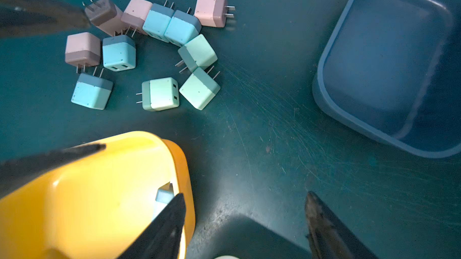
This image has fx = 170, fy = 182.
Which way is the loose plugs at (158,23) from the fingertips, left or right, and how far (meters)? 0.135 m to the left
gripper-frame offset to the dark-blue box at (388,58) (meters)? 0.218 m to the right, 0.039 m up, 0.200 m forward
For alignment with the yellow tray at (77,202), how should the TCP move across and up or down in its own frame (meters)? 0.247 m to the left, 0.142 m down
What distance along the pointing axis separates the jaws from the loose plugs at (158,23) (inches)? ~9.4 in
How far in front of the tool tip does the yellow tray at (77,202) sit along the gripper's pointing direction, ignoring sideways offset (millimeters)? ~106 mm
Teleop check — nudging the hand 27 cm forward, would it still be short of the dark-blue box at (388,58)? No
